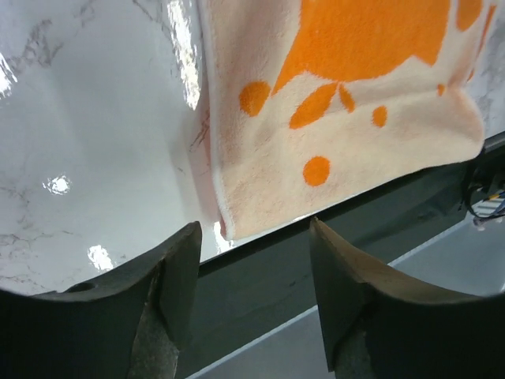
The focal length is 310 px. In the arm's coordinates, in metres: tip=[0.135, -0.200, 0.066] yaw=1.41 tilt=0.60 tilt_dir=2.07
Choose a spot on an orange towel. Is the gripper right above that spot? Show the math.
Orange towel: pixel (339, 98)
Going straight down, the gripper lands at: (219, 190)
Offset right in the picture ~ 0.095 m
Offset up in the picture ~ 0.040 m
Picture right, in the arm's axes = (cos(yaw), sin(yaw)) = (cos(1.41), sin(1.41)) = (0.160, 0.987)
Picture up, in the arm's axes = (-sin(yaw), cos(yaw)) = (-0.987, 0.160)
Move = offset right * picture right + offset up * picture up = 0.095 * (0.160, 0.987) + 0.040 * (-0.987, 0.160) = (-0.024, 0.100) m
New position = tip + move = (0.135, -0.200) + (-0.024, 0.100) = (0.111, -0.100) m
Distance to move = sqrt((-0.024)**2 + 0.100**2) = 0.103 m
Lined up (within 0.02 m)? 0.103 >= 0.02, so no
